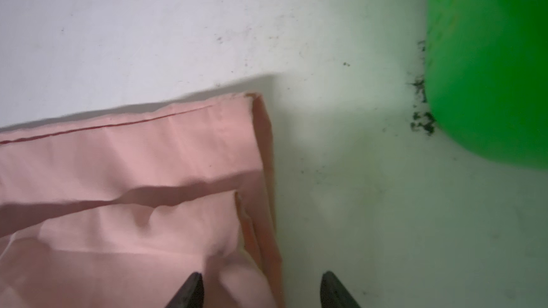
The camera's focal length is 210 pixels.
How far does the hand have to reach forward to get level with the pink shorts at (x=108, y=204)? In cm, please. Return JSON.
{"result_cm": 3.5}
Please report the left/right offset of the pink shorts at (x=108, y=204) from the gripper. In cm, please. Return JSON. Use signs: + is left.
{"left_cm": 8.4}
